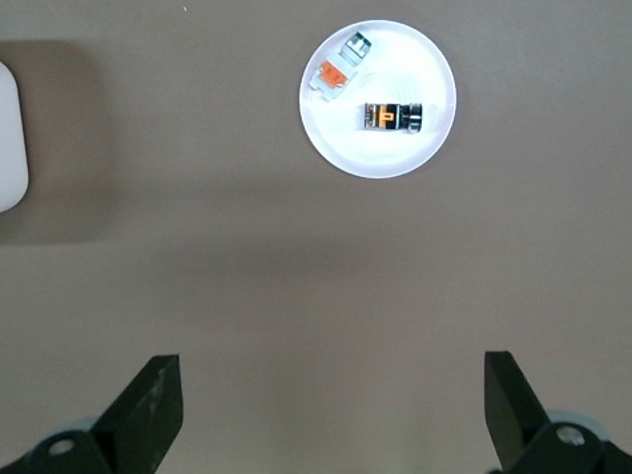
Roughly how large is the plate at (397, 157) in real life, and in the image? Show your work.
True size: about 18.4 cm
Edge pixels: (377, 20), (377, 177)
Size in pixels = 177 - 20 = 157 px
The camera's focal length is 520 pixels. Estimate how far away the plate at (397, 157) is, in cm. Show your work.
Distance from the camera = focal length * true size / size in pixels = 520 * 18.4 / 157 = 60.9 cm
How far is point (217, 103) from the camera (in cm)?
63.0
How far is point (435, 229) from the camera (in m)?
0.64
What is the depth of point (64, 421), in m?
0.70
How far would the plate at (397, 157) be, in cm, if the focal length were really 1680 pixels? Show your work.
Distance from the camera = focal length * true size / size in pixels = 1680 * 18.4 / 157 = 196.9 cm
